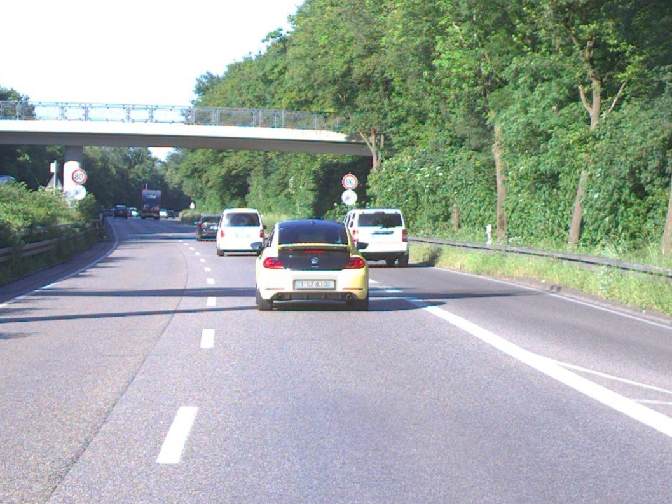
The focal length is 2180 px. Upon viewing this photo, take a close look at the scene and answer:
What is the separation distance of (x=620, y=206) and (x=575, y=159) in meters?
6.74

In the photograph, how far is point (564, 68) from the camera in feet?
209

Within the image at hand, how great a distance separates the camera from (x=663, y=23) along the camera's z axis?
166ft

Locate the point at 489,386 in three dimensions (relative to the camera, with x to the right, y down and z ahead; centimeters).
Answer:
(138, 120, 1957)

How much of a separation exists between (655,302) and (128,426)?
22140mm

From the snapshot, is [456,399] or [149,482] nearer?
[149,482]

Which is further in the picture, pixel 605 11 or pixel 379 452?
pixel 605 11

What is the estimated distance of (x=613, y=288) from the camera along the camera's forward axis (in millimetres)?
41095

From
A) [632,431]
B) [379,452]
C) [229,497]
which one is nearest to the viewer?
[229,497]

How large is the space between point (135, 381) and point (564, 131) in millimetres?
47436

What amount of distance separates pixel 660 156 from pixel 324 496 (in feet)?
136

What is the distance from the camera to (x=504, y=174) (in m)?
75.2

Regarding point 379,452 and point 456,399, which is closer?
point 379,452

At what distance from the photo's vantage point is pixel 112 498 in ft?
38.3

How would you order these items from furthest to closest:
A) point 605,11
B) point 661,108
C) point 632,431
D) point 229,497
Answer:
point 605,11
point 661,108
point 632,431
point 229,497

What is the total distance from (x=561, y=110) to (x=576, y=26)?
2.92 m

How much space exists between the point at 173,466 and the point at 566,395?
21.4 ft

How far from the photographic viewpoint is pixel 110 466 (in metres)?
13.1

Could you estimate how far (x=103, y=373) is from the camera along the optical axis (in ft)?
67.4

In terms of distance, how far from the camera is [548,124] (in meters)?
63.0

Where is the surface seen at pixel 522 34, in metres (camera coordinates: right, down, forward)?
(5.80, -6.74, 67.81)

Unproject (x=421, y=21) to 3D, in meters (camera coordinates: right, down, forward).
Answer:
(2.90, -7.79, 74.30)

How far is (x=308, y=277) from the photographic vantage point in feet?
110
